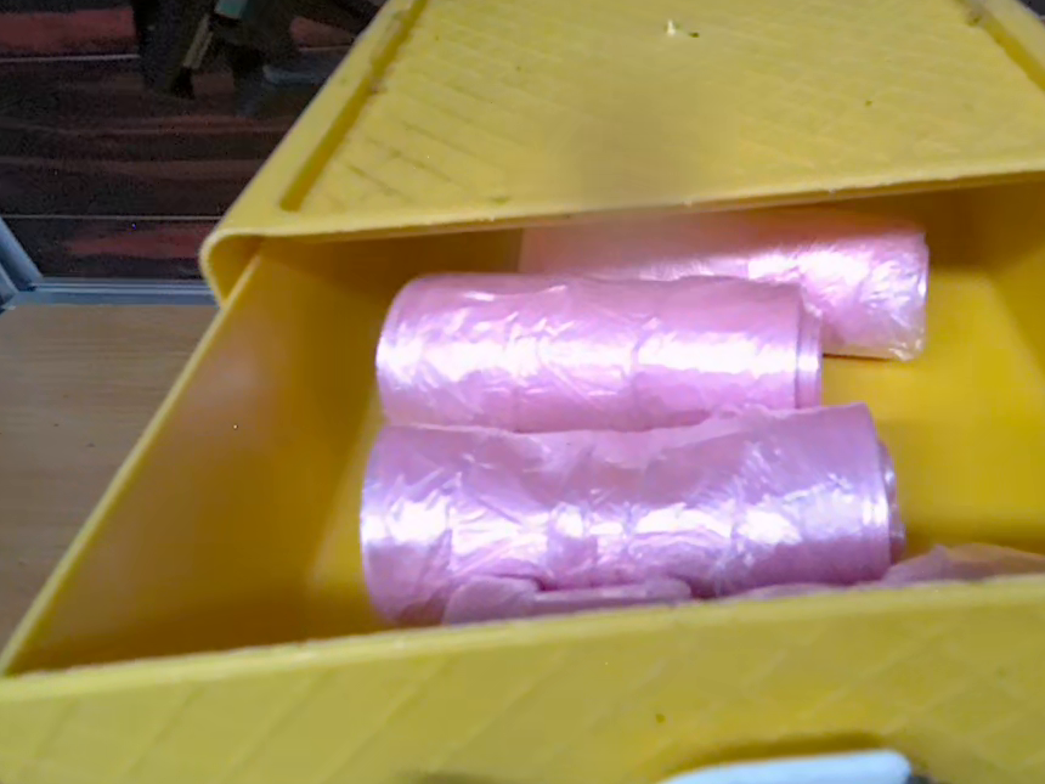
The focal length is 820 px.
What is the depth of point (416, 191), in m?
0.17
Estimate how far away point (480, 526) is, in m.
0.14
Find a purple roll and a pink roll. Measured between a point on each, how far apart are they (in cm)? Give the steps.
Purple roll: pixel (723, 507), depth ≈ 13.2 cm
Pink roll: pixel (537, 355), depth ≈ 16.2 cm
Difference across the image ≈ 4.1 cm
Depth difference = 16.2 − 13.2 = 3.0 cm
Straight-line distance = √(difference across the image² + depth difference²) = √(4.1² + 3.0²) = 5.1 cm
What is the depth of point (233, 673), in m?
0.09
